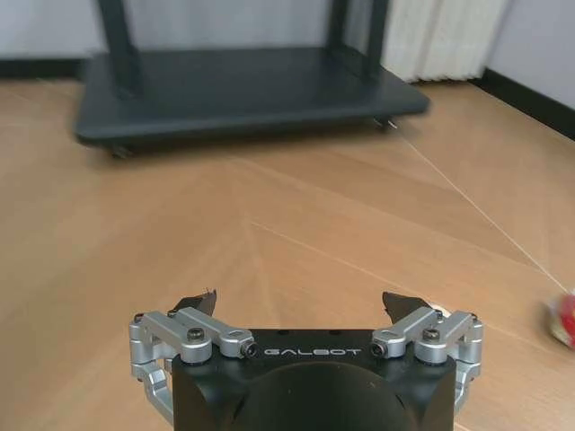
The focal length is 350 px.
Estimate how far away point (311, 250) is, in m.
0.51
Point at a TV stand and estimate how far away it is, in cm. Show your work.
Position in the image: (243, 94)
Edges: (85, 78), (398, 78)
Apparent size = 398 − 85 = 313 px
Physical size ≈ 68.5 cm
Distance = focal length × physical size ÷ apparent size = 350 × 68.5 ÷ 313 = 76.6 cm
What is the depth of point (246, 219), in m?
0.55
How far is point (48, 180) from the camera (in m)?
0.59
